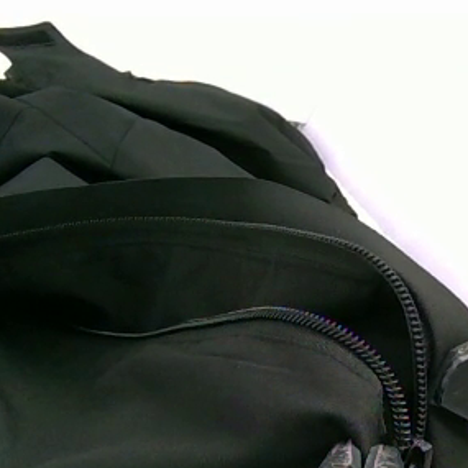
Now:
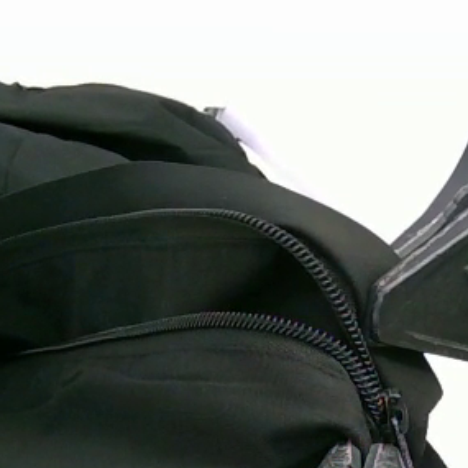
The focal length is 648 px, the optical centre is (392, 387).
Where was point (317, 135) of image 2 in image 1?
[390, 161]
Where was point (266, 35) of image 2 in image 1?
[356, 61]
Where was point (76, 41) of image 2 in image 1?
[181, 42]
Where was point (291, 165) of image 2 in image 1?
[360, 185]
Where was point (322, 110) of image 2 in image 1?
[398, 139]
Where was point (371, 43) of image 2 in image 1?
[456, 82]
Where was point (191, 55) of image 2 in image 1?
[283, 69]
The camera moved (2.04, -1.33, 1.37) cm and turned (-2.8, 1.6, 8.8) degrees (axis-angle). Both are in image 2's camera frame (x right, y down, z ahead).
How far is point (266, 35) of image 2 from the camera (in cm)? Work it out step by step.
In image 1: (356, 61)
Lens distortion: small
With the camera's turn undone = (356, 61) rotated by (2.8, -1.6, -8.8) degrees = (283, 30)
Disparity in x = 283 − 266 = 17 px
Pixels from centre = 283 − 392 = -109 px
Depth = (focal length × move right − pixels from centre × move ahead) ÷ disparity = (648 × 2.04 − (-109) × 1.37) ÷ 17 = (1321.92 − (-149.33)) ÷ 17 = 1471.25 ÷ 17 = 86.5 cm
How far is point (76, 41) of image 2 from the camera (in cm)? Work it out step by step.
In image 1: (181, 42)
Lens distortion: too large to triangulate
Depth by eye ≈ 69.4 cm
